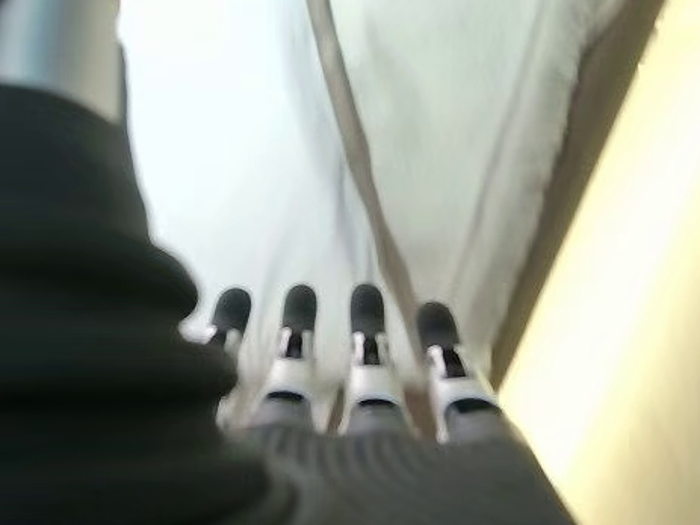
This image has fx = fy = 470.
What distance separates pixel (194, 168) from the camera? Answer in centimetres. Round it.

roughly 63 cm

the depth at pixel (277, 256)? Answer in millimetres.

roughly 526 mm

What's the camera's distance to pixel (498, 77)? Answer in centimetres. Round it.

roughly 55 cm

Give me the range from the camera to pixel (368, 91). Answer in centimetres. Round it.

roughly 57 cm

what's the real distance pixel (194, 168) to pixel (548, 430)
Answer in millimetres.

roughly 597 mm

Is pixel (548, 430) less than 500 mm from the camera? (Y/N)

N

